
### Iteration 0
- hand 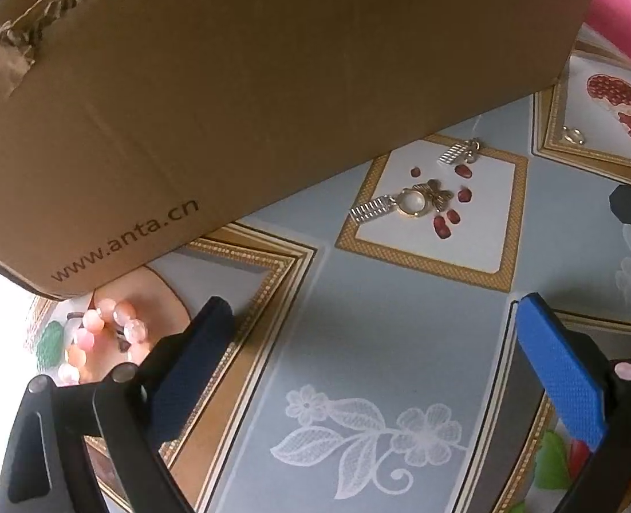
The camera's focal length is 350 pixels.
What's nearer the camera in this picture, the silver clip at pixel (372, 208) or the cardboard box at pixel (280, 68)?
Pretty sure it's the cardboard box.
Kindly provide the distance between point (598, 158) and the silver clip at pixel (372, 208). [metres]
I'd say 0.120 m.

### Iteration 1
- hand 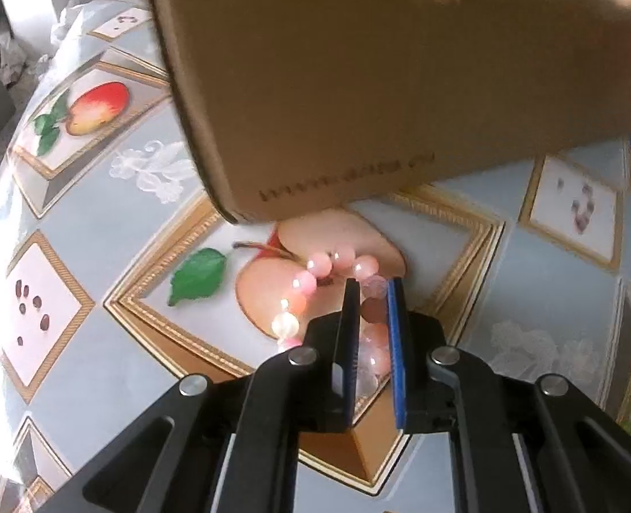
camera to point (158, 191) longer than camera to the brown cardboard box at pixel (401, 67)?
Yes
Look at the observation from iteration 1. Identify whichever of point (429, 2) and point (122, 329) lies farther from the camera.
Looks like point (122, 329).
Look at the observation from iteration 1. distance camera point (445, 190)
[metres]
Looks like 0.161 m.
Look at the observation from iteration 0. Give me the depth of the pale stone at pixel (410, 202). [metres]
It's 0.135 m away.
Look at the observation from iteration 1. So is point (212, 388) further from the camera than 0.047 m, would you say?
Yes
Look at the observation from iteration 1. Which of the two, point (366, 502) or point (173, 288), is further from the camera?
Point (173, 288) is the more distant one.
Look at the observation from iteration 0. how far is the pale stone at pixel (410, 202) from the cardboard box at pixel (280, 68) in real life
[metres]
About 0.074 m apart.
